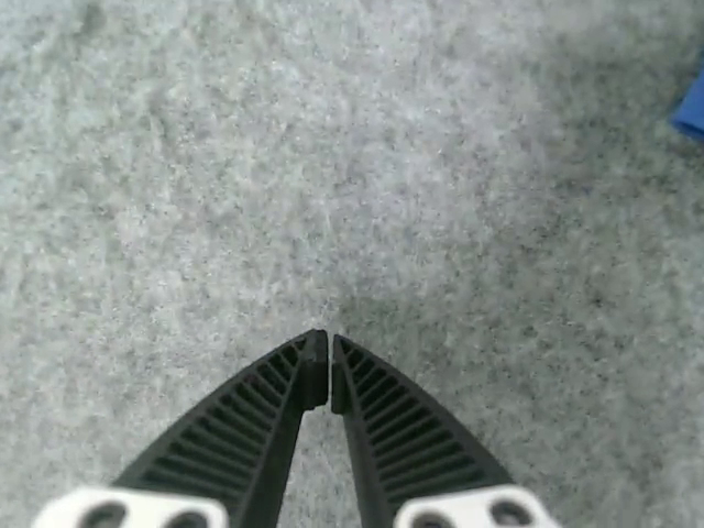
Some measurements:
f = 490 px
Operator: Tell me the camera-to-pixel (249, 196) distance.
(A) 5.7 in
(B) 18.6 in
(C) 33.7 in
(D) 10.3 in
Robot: (A)
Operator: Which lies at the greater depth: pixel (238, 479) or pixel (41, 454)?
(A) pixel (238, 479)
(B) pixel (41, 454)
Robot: (B)
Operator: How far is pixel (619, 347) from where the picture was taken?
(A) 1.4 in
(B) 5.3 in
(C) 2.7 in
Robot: (B)
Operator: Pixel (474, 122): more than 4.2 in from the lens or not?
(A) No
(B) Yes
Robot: (B)
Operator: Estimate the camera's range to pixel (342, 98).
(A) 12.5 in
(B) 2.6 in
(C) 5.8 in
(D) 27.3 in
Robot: (C)
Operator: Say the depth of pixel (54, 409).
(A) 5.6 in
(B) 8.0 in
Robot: (A)
